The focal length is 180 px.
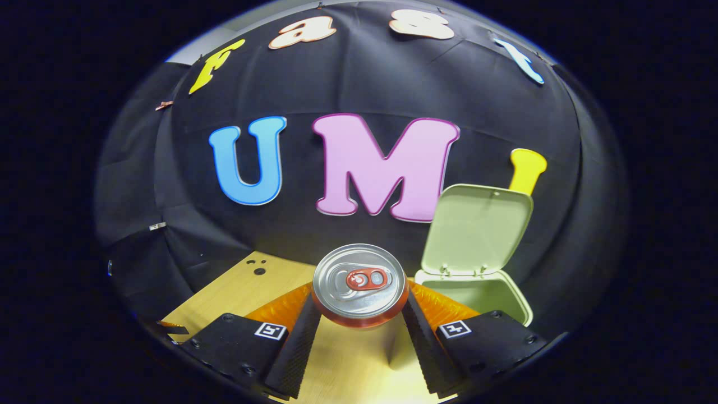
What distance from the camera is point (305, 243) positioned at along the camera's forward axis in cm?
61.2

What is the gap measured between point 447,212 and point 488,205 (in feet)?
0.24

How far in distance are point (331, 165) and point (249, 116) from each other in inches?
12.02

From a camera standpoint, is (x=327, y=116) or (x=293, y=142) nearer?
(x=327, y=116)

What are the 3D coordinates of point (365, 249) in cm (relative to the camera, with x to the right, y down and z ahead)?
(0.4, 3.0, 11.0)

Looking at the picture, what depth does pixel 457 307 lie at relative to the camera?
82 millimetres

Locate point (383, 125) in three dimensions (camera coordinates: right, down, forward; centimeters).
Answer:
(5.5, -21.0, 37.1)

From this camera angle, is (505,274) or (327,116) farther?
(327,116)

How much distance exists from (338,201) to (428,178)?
9.56 inches

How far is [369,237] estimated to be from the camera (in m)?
0.53

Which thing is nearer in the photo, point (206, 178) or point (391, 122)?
point (391, 122)

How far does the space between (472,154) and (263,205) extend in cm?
61.9

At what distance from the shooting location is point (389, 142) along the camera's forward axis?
1.269 ft

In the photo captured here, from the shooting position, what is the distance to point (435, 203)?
43.7 centimetres

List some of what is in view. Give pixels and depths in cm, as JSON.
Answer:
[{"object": "pop can", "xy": [360, 283], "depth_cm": 9.4}, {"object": "open bin", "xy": [493, 294], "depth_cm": 26.3}]

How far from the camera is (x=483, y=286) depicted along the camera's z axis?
0.29 meters

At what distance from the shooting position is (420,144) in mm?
375

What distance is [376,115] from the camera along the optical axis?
36.2 centimetres
